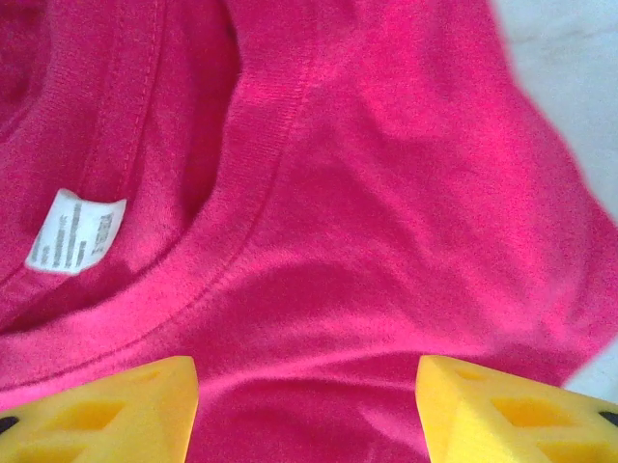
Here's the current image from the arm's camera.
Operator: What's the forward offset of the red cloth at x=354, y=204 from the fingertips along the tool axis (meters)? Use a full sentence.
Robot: Only counting the approach direction, the red cloth at x=354, y=204 is forward of the fingertip plane by 0.07 m.
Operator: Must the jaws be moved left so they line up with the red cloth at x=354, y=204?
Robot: No.
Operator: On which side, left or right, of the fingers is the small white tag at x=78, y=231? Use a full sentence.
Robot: To grasp the small white tag at x=78, y=231, the jaws have to slide left.
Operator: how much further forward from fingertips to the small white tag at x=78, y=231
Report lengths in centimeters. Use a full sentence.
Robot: The forward distance from the fingertips along the gripper's axis to the small white tag at x=78, y=231 is 4 cm.
